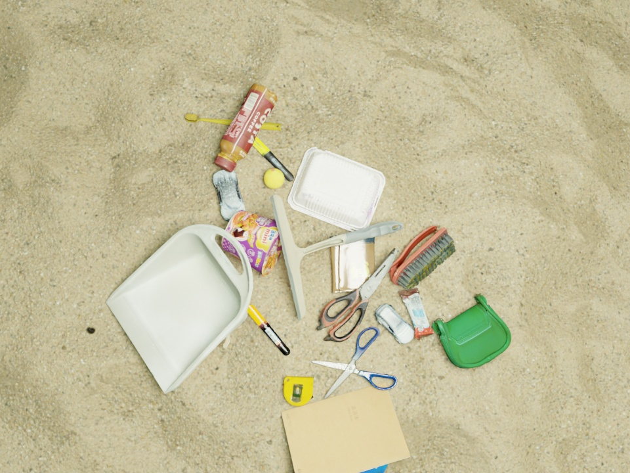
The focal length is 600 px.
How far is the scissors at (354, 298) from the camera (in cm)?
116.2
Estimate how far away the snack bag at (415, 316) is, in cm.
118.5
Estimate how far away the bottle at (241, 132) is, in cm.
116.5
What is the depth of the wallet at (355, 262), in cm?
118.8
